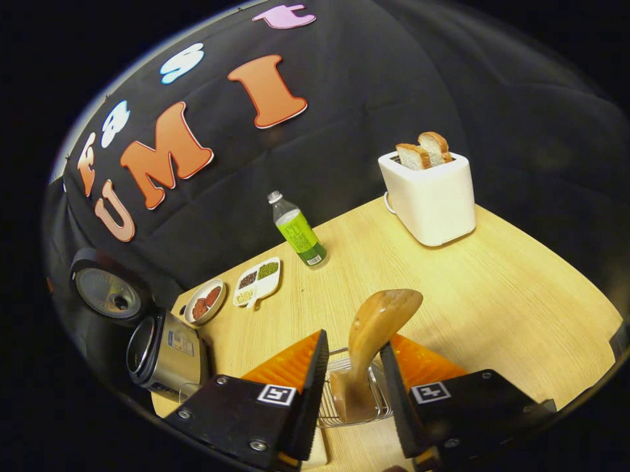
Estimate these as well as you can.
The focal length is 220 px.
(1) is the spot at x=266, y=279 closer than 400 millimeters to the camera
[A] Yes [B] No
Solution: B
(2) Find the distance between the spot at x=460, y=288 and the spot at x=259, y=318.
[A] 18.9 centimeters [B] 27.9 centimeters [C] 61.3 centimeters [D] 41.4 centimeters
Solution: D
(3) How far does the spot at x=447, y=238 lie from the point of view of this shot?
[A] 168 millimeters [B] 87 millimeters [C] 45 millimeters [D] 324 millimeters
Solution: D
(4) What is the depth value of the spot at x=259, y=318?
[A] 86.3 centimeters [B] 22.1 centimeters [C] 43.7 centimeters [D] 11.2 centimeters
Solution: C
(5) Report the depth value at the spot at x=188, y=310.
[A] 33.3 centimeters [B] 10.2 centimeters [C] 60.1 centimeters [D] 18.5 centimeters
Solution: C
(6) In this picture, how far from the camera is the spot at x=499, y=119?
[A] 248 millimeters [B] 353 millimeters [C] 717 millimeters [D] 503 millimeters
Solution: B
